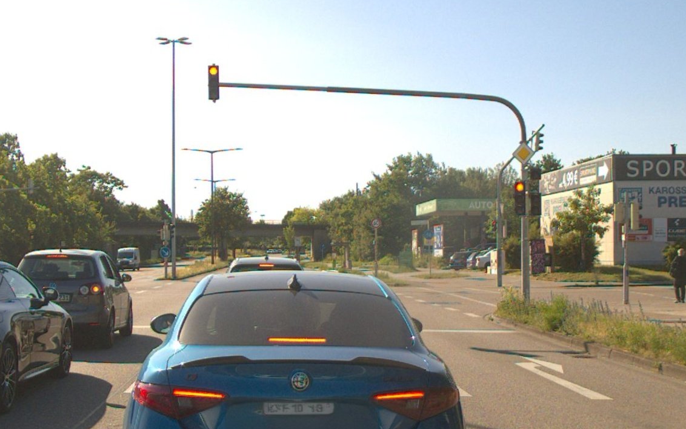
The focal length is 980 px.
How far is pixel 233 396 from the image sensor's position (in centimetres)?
450

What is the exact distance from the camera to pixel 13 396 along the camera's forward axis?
9275mm

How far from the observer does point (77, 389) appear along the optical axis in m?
11.0

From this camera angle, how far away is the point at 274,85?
81.3 ft

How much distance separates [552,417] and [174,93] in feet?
177

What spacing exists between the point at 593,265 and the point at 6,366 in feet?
164

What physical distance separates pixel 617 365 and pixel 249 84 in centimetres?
1291

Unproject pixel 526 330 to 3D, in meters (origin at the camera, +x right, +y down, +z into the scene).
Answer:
(3.89, 2.35, 20.88)

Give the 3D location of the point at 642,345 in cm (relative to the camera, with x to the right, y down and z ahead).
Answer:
(473, 198, 1567)

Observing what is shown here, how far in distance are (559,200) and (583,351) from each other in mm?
50884

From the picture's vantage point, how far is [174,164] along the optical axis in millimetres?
61059

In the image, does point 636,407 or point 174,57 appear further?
point 174,57

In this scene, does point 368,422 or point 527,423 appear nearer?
point 368,422

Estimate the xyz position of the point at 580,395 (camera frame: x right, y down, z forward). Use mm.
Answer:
(2728, 1987, 11334)

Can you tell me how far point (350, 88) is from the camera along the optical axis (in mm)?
24966

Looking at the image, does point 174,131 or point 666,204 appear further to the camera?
point 174,131

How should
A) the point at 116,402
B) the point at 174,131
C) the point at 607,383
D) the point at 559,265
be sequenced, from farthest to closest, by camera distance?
the point at 174,131 > the point at 559,265 > the point at 607,383 > the point at 116,402

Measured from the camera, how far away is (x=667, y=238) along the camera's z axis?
186 ft

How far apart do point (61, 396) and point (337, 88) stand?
15.5 metres

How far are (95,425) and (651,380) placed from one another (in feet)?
24.9

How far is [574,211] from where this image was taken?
54148 mm

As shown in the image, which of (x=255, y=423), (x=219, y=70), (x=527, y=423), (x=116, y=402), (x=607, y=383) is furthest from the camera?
(x=219, y=70)

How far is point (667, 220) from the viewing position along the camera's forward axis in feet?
186
